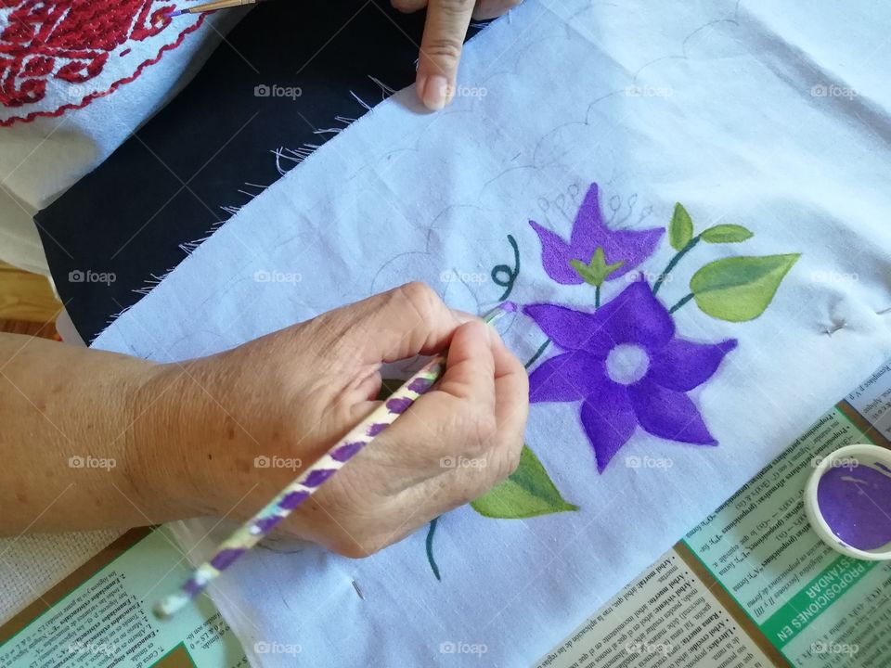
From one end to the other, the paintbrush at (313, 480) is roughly 16.8 centimetres.
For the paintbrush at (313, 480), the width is 0.7 centimetres.
